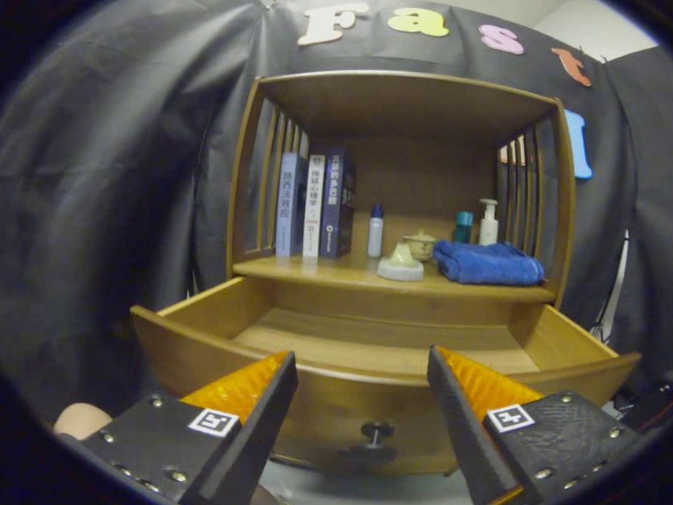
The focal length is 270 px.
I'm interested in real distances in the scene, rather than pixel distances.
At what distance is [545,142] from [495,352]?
2.536ft

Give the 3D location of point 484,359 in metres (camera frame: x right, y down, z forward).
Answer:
(0.226, 0.194, 0.339)

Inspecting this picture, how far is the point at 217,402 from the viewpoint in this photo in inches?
3.26

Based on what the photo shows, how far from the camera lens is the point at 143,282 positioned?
1.899 ft

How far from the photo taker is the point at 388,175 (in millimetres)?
695

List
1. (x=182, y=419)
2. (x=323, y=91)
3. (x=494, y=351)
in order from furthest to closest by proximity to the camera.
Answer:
(x=323, y=91), (x=494, y=351), (x=182, y=419)

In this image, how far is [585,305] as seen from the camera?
2.104 ft

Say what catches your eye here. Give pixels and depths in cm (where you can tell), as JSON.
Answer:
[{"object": "countertop", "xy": [342, 272]}, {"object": "light wooden drawer", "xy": [374, 340], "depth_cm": 42.5}]

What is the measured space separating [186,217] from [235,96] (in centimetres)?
48.0

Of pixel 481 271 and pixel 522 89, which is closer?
pixel 481 271

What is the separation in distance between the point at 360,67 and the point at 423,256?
72.8cm

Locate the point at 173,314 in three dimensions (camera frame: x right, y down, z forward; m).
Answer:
(-0.189, 0.080, 0.258)

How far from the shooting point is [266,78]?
386mm

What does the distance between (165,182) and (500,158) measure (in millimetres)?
933

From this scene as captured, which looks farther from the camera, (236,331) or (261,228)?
(261,228)

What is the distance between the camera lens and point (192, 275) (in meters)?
0.76

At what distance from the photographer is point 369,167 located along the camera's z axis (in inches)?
27.68

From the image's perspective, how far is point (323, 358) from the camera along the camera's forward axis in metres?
0.36
